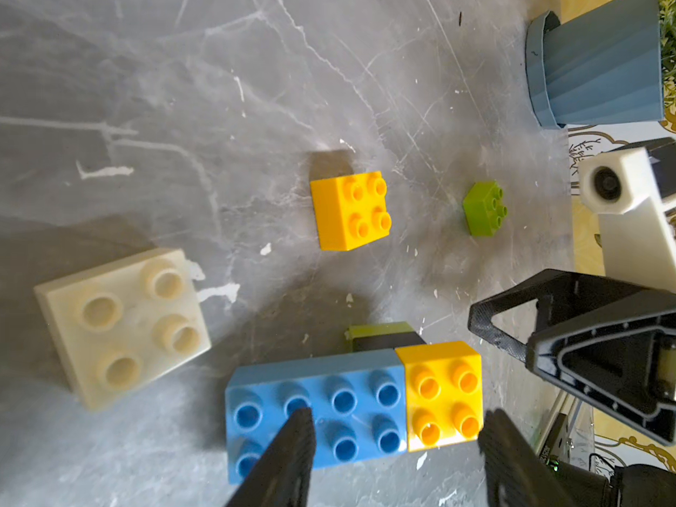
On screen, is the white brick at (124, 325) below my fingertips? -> No.
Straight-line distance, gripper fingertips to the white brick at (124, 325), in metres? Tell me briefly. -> 0.076 meters in a straight line.
